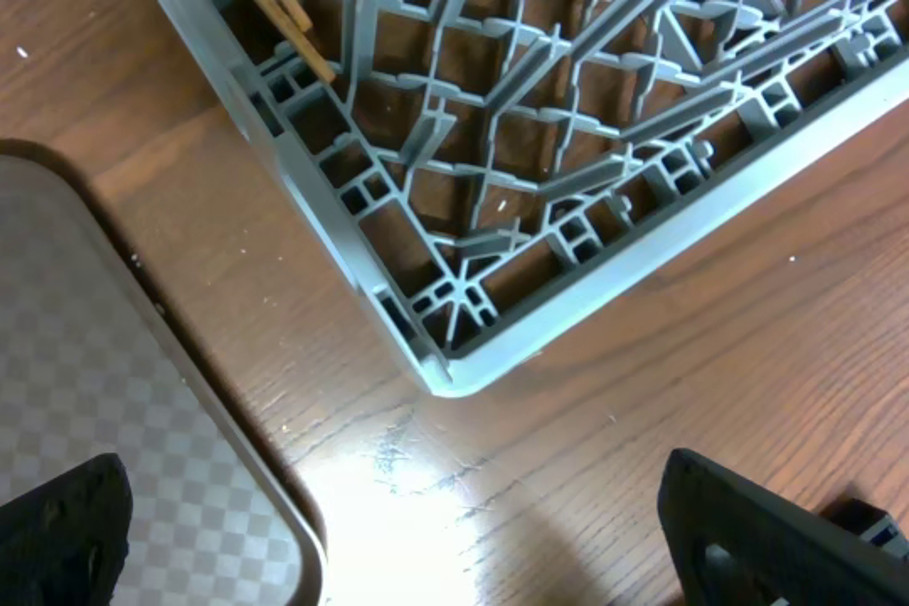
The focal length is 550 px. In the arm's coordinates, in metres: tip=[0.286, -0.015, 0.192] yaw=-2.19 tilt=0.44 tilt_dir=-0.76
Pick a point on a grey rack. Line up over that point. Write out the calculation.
Grey rack: at (522, 303)
Spot straight below the gripper: (358, 365)
Gap right in the picture ≈ 0.086 m
Gap up in the picture ≈ 0.034 m
Picture right, in the arm's axes = (cos(yaw), sin(yaw)) = (cos(-2.19), sin(-2.19)) = (-0.580, -0.814)
Picture up, in the arm's axes = (-sin(yaw), cos(yaw)) = (0.814, -0.580)
Move = gap right × picture right + gap up × picture up = 0.086 × (-0.580, -0.814) + 0.034 × (0.814, -0.580) = (-0.022, -0.090) m
Goal = tip + move = (0.286, -0.015) + (-0.022, -0.090) = (0.264, -0.105) m
Distance to move = √((-0.022)² + (-0.090)²) = 0.093 m
Lined up to begin with (within 0.02 m)? 0.093 ≥ 0.02, so no
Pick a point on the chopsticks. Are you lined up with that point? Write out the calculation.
Chopsticks: at (290, 36)
Spot straight below the gripper: (358, 365)
Gap right in the picture ≈ -0.036 m
Gap up in the picture ≈ 0.164 m
Picture right, in the arm's axes = (cos(yaw), sin(yaw)) = (cos(-2.19), sin(-2.19)) = (-0.580, -0.814)
Picture up, in the arm's axes = (-sin(yaw), cos(yaw)) = (0.814, -0.580)
Move = gap right × picture right + gap up × picture up = -0.036 × (-0.580, -0.814) + 0.164 × (0.814, -0.580) = (0.154, -0.066) m
Goal = tip + move = (0.286, -0.015) + (0.154, -0.066) = (0.440, -0.081) m
Distance to move = √(0.154² + (-0.066)²) = 0.168 m
Lined up (within 0.02 m)? 0.168 ≥ 0.02, so no
